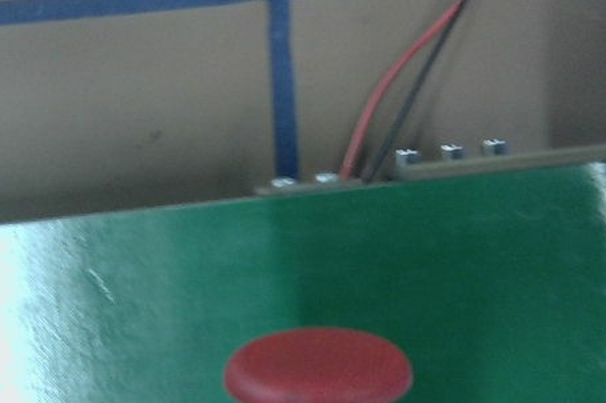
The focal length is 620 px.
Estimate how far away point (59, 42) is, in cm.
27.3
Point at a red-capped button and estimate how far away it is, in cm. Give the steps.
Pixel: (319, 380)
Endpoints: (224, 380), (411, 380)
Size in pixels = 411 - 224 = 187 px
True size ≈ 4.7 cm
Depth = focal length * true size / size in pixels = 620 * 4.7 / 187 = 15.6 cm
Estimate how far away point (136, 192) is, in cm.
27.8
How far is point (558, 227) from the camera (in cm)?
21.1
